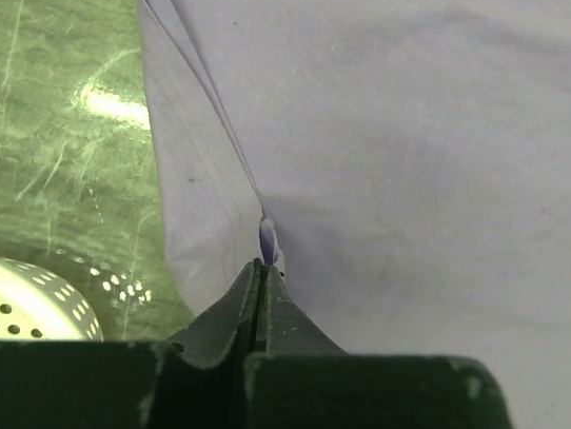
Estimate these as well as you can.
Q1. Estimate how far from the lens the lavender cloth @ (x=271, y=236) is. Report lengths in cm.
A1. 23.7 cm

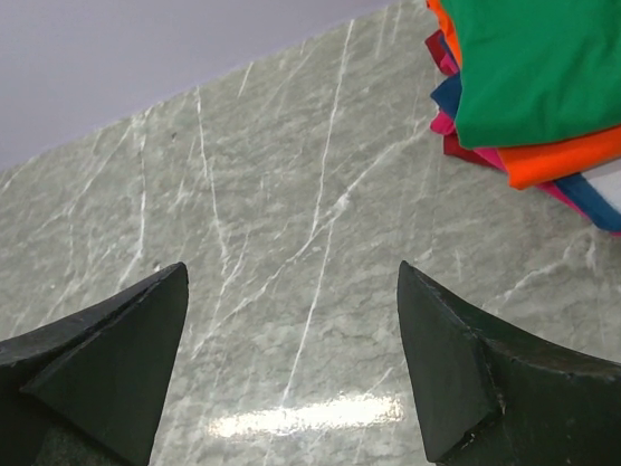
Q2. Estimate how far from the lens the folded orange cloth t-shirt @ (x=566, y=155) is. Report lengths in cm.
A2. 27.3 cm

